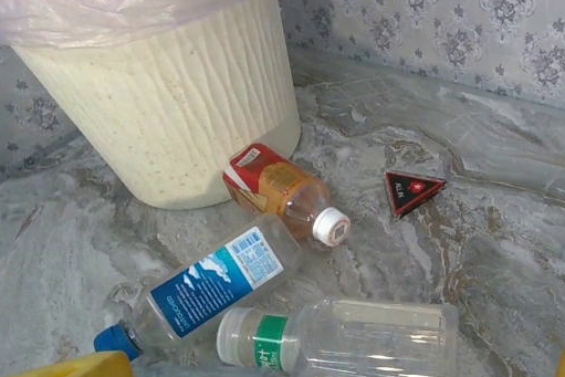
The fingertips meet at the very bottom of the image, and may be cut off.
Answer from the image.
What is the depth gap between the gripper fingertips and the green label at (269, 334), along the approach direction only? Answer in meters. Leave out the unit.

0.155

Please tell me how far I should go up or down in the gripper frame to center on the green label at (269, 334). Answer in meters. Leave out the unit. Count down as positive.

0.128

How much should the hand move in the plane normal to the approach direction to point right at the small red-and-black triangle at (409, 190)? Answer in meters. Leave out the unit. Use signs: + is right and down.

(0.066, 0.092)

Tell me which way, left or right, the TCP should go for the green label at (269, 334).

left

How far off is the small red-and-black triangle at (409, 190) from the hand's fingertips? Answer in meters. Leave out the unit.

0.335

